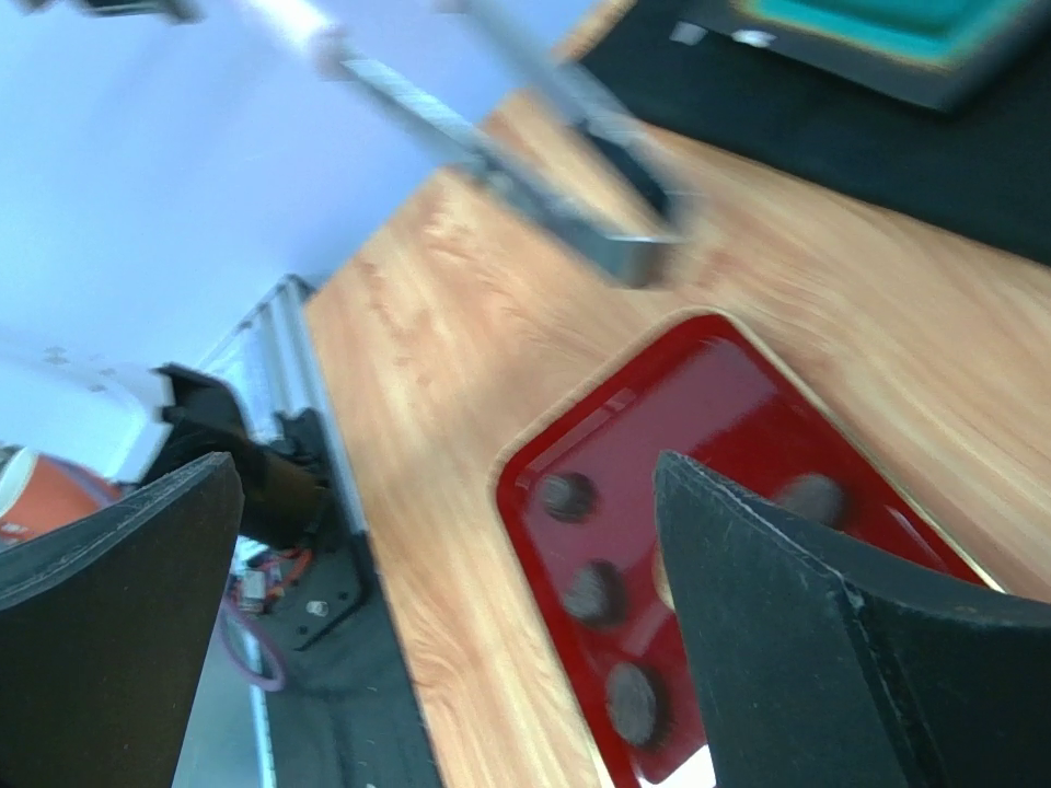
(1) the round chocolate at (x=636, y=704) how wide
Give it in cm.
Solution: It measures about 2.5 cm.
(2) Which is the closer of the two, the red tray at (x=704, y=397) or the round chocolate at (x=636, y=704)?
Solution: The nearer one is the round chocolate.
